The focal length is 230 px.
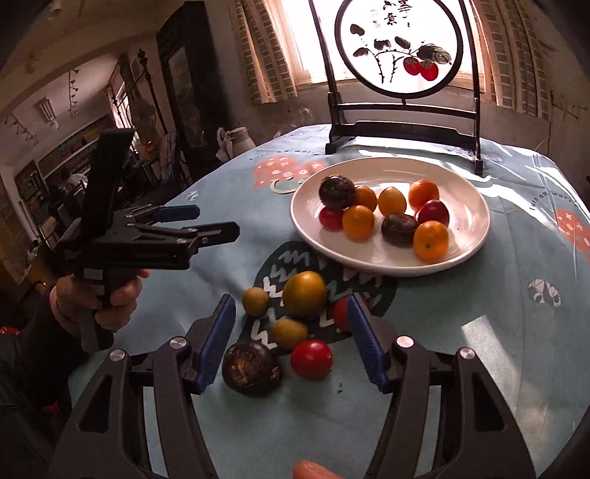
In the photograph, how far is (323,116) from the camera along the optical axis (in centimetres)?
112.5

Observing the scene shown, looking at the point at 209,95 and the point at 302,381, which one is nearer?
the point at 302,381

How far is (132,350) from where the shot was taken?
18.9 centimetres

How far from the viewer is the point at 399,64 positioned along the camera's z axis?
0.328 m

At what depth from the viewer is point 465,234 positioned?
7.98 inches

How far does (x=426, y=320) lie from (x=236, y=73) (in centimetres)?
168.8

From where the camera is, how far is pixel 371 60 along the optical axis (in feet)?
1.206

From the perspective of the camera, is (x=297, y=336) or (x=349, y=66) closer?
(x=297, y=336)

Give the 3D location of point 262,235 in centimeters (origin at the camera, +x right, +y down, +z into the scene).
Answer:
(-3.9, -0.6, 29.8)

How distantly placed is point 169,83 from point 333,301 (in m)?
2.080

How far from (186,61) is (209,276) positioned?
171.6cm

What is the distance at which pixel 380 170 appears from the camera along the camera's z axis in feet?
1.133

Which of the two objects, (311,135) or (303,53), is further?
(303,53)

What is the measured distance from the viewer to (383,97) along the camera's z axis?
877mm

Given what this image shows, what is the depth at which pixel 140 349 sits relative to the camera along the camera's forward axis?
191mm

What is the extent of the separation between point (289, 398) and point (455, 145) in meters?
0.530

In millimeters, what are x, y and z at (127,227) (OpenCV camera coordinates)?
(-129, -10, 143)

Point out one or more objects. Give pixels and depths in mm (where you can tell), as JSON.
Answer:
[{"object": "round painted screen", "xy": [404, 48]}, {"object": "white plate", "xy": [476, 236], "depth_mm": 180}]
